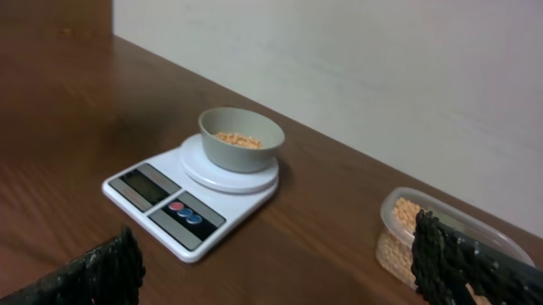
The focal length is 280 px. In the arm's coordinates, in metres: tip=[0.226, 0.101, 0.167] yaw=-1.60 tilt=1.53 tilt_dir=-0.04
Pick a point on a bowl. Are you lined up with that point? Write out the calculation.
Bowl: at (238, 159)
Spot straight below the gripper: below the image
Gap right in the image ≈ -0.015 m
Gap up in the image ≈ 0.235 m
Image right, in the arm's axes = (cos(yaw), sin(yaw)) = (cos(-1.60), sin(-1.60)) = (-0.029, -1.000)
Image up, in the arm's axes = (-sin(yaw), cos(yaw)) = (1.000, -0.029)
Move = gap right * image right + gap up * image up = -0.015 * (-0.029, -1.000) + 0.235 * (1.000, -0.029) = (0.235, 0.008) m
Target = tip + move = (0.226, 0.101) + (0.235, 0.008) = (0.461, 0.109) m
Distance to move = sqrt(0.235^2 + 0.008^2) = 0.235 m
Lined up (within 0.02 m)? 0.235 >= 0.02, so no
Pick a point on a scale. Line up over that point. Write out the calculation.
Scale: at (187, 198)
Spot straight below the gripper: below the image
Gap right in the image ≈ -0.063 m
Gap up in the image ≈ 0.197 m
Image right, in the arm's axes = (cos(yaw), sin(yaw)) = (cos(-1.60), sin(-1.60)) = (-0.029, -1.000)
Image up, in the arm's axes = (-sin(yaw), cos(yaw)) = (1.000, -0.029)
Move = gap right * image right + gap up * image up = -0.063 * (-0.029, -1.000) + 0.197 * (1.000, -0.029) = (0.199, 0.057) m
Target = tip + move = (0.226, 0.101) + (0.199, 0.057) = (0.425, 0.158) m
Distance to move = sqrt(0.199^2 + 0.057^2) = 0.207 m
Lined up before moving (within 0.02 m)? 0.207 >= 0.02, so no
